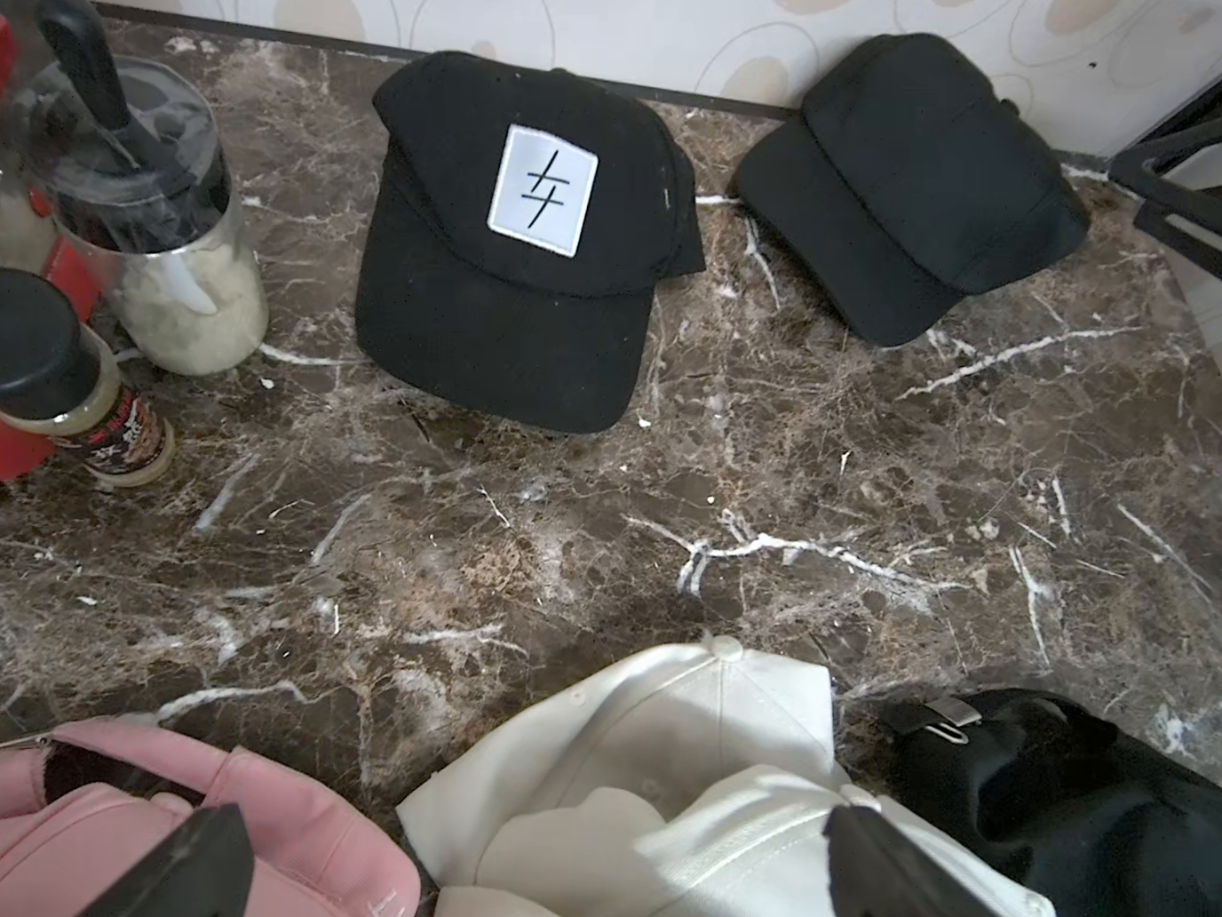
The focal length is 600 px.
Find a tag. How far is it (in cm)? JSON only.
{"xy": [543, 192], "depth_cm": 30.9}
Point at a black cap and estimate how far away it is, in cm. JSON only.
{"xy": [909, 188], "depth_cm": 39.9}
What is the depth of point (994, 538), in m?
0.39
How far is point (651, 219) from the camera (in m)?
0.34
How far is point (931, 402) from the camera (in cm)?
41.2
